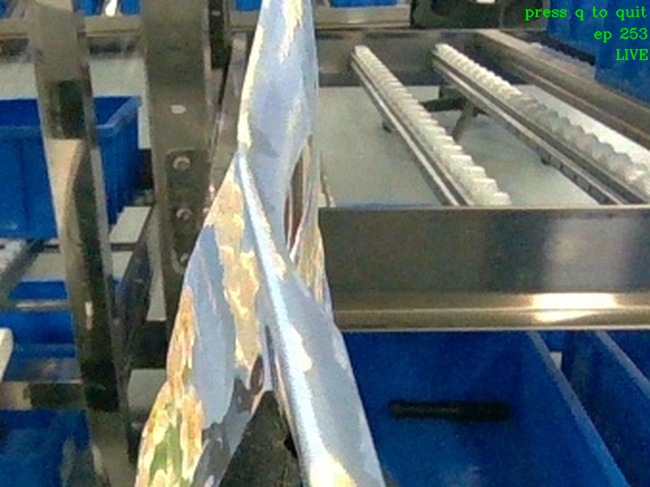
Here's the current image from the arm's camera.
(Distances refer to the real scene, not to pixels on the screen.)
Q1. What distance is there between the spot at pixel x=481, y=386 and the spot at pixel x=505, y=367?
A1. Approximately 4.9 centimeters.

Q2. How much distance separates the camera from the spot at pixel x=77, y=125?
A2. Close to 59.6 centimeters.

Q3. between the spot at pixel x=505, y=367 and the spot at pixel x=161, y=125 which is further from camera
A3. Probably the spot at pixel x=505, y=367.

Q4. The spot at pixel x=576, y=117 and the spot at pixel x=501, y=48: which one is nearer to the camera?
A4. The spot at pixel x=576, y=117 is nearer the lens.

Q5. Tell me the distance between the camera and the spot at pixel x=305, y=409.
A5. Looks like 8.3 centimeters.

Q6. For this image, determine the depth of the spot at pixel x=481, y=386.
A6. 124.4 centimeters.

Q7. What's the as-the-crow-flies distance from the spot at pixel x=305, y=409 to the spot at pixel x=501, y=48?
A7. It's about 127.4 centimeters.

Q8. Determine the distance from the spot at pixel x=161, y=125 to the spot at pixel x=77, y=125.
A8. Around 7.1 centimeters.

